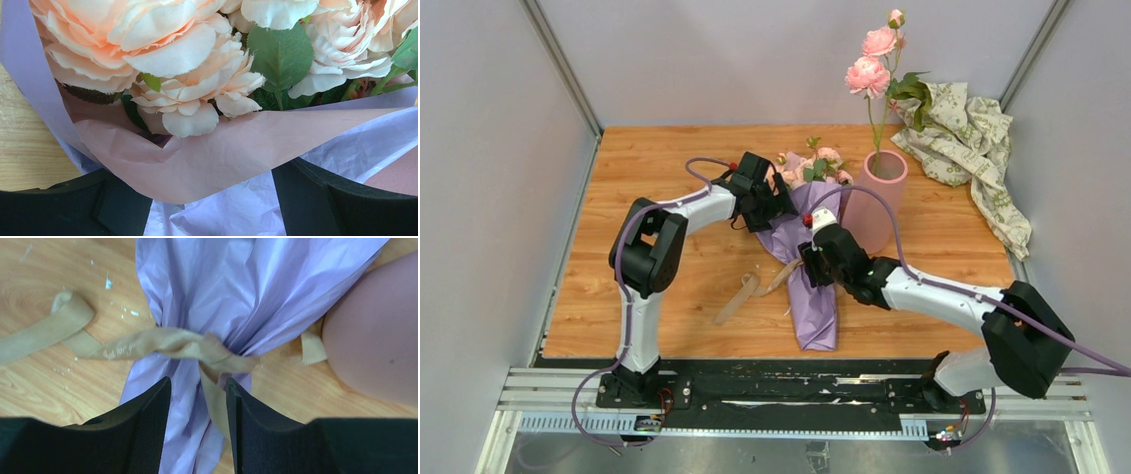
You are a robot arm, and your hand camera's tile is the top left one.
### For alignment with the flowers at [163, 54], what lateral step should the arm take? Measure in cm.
left: 1.6 centimeters

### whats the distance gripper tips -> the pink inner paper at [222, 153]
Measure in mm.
51 millimeters

